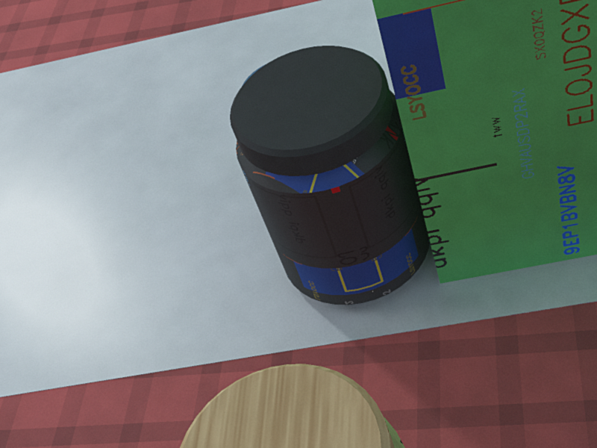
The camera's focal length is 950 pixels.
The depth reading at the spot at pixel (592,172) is 39 cm.
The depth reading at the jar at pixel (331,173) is 38 cm.
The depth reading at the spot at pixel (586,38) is 34 cm.
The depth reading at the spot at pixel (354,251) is 41 cm.
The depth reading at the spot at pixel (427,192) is 39 cm.
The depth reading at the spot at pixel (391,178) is 39 cm.
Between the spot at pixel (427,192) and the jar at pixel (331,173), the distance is 4 cm.
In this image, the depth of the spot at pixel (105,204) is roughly 54 cm.
